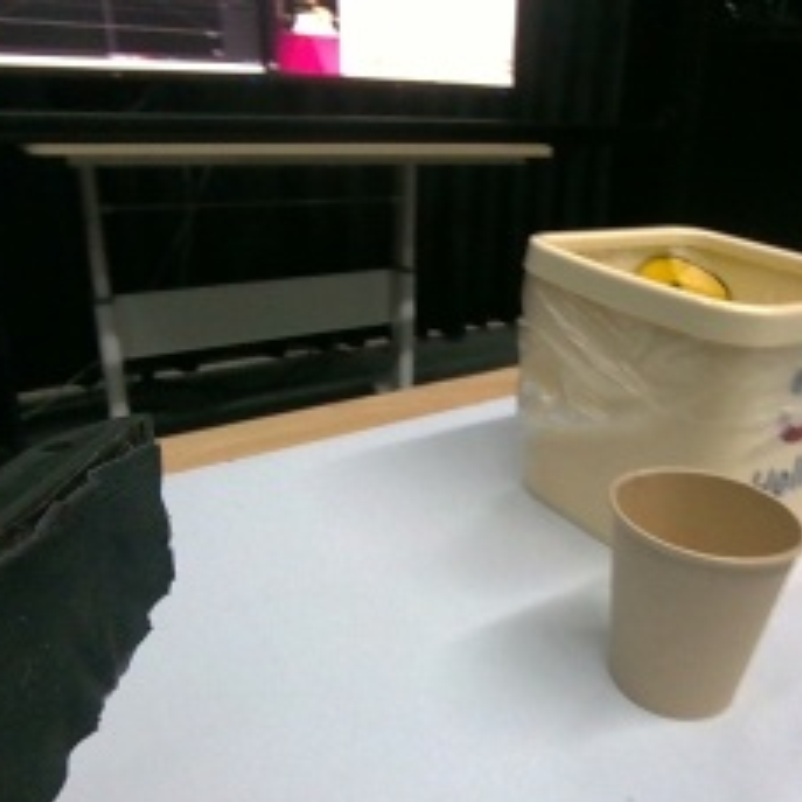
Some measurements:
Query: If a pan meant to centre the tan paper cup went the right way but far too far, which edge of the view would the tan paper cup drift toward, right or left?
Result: left
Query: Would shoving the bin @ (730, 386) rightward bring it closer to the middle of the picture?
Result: no
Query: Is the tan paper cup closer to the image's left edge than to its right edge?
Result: no
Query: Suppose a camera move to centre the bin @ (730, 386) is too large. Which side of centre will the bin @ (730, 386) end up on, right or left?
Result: left
